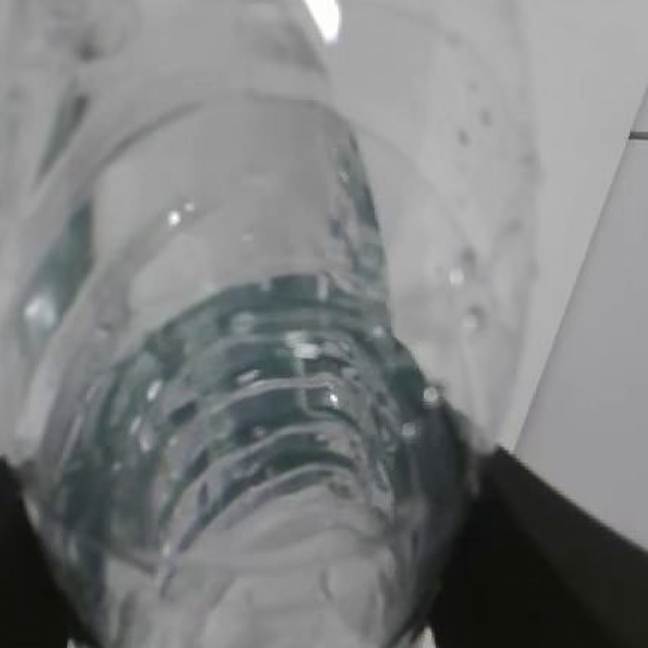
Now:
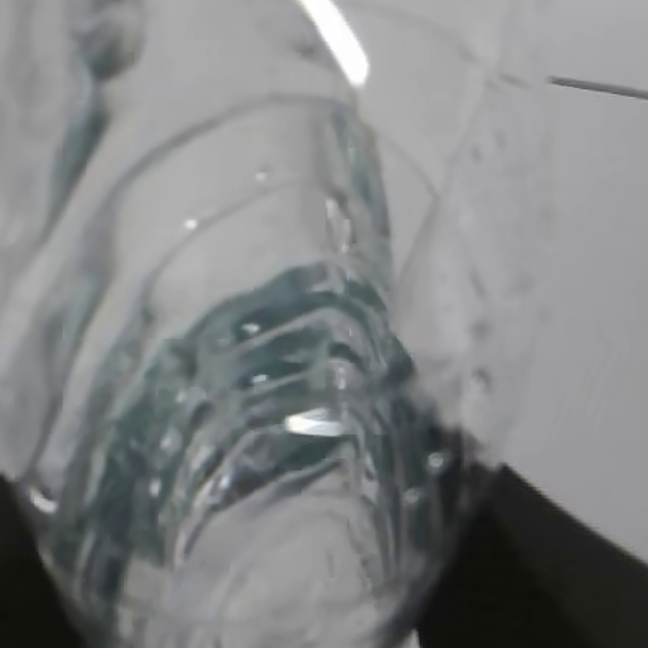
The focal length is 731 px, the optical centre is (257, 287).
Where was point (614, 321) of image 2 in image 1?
out of view
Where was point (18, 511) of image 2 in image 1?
on the gripper
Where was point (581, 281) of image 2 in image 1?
out of view
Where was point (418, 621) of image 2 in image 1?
on the gripper
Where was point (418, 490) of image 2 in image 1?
on the gripper
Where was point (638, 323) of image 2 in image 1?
out of view
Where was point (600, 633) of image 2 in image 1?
on the gripper
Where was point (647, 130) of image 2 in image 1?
out of view
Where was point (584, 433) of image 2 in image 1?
out of view
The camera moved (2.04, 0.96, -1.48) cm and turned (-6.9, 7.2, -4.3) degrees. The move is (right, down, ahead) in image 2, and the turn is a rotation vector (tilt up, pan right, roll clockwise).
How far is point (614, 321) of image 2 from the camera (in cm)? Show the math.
In image 1: out of view, so can't triangulate
Depth by eye ≈ 41.6 cm
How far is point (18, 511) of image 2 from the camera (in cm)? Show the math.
In image 1: it moves with the camera, so can't triangulate
Depth by eye ≈ 8.5 cm
